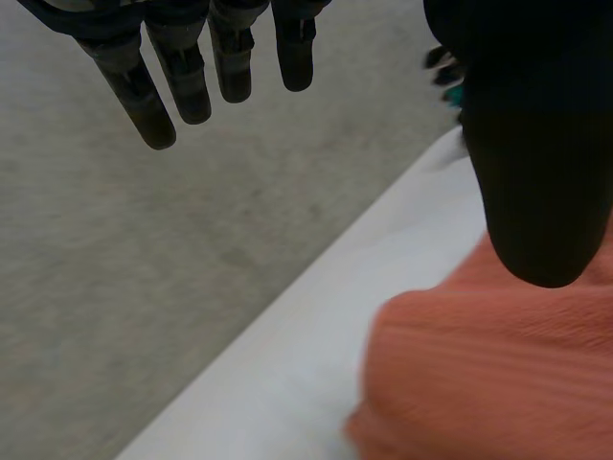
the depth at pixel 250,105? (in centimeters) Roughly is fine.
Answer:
It's roughly 70 centimetres from the lens.
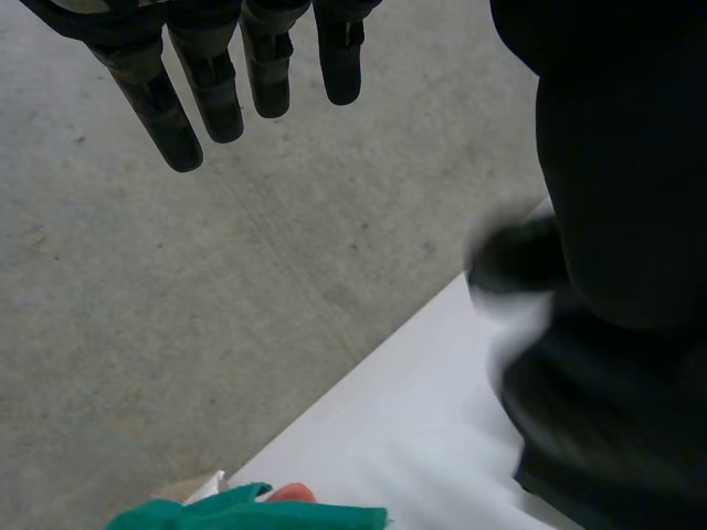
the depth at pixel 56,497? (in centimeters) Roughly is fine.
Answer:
It's roughly 53 centimetres from the lens.
